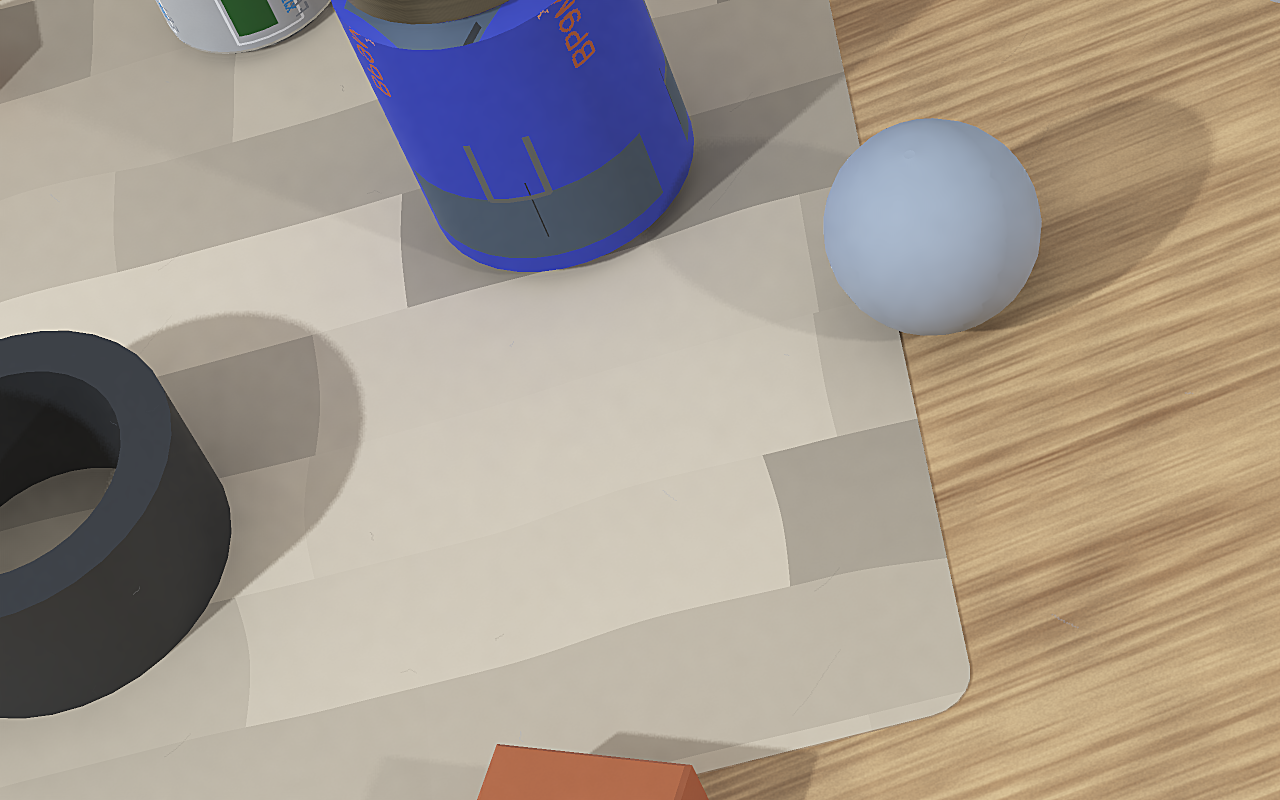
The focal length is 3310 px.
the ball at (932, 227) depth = 91.6 cm
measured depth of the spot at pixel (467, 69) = 94.6 cm
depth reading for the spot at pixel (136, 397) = 96.8 cm
